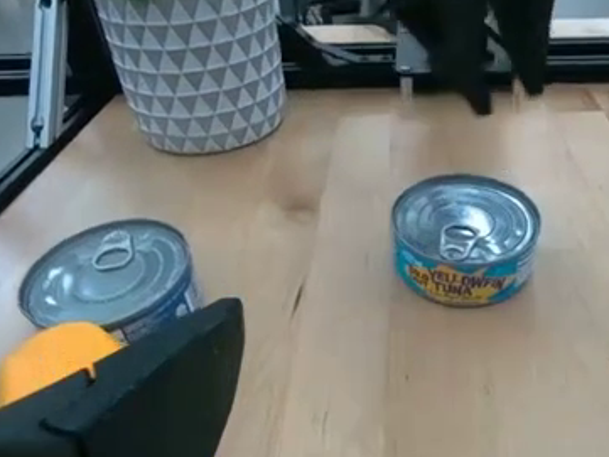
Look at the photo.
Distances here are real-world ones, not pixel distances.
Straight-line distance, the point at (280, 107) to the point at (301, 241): 168mm.
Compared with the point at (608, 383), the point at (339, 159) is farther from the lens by 194mm.
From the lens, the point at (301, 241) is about 360mm away.
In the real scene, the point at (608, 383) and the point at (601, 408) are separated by 16mm, point to point.
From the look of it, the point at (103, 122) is 542mm from the camera.
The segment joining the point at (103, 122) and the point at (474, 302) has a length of 400mm.
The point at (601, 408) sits 234mm from the camera.
